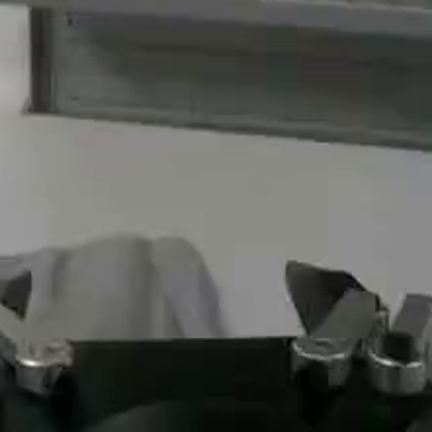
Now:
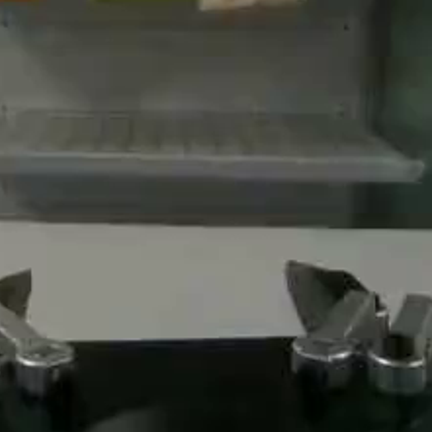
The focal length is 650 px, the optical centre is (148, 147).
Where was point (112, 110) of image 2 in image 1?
out of view
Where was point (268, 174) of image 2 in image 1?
[419, 32]
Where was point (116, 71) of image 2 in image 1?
out of view
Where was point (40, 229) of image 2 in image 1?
[131, 139]
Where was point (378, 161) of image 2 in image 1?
out of view
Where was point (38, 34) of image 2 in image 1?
out of view
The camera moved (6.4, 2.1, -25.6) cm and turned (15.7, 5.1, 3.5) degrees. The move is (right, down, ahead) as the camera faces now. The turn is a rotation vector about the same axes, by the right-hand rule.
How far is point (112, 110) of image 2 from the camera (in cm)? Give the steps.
Match in image 1: out of view, so can't triangulate
Depth ≈ 152.7 cm
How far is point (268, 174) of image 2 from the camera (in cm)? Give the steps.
Match in image 1: (419, 32)
Lens distortion: small
Without the rotation = (419, 32) rotated by (-15.7, -5.1, -3.5) degrees = (348, 198)
Parallax in x = 348 - 268 = 80 px
Pixels from centre = 348 - 148 = 200 px
Depth = (focal length · move right - pixels from centre · move ahead) / parallax = (650 · 6.4 - 200 · (-25.6)) / 80 = (4160 - (-5120)) / 80 = 9280 / 80 = 116.0 cm
